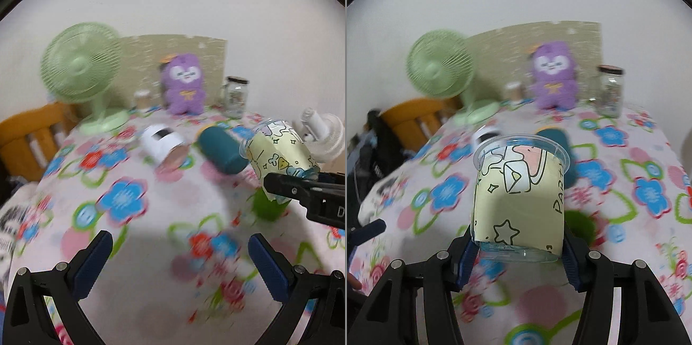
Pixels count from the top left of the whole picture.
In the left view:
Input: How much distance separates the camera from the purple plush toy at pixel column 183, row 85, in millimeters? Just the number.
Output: 454
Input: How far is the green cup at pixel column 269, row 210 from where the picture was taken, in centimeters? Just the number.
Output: 20.0
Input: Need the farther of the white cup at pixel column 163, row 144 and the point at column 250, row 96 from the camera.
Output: point at column 250, row 96
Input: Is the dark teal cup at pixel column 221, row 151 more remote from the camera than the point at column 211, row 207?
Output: yes
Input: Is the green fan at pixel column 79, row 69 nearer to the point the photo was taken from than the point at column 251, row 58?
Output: yes
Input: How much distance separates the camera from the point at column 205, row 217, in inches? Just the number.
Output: 8.8
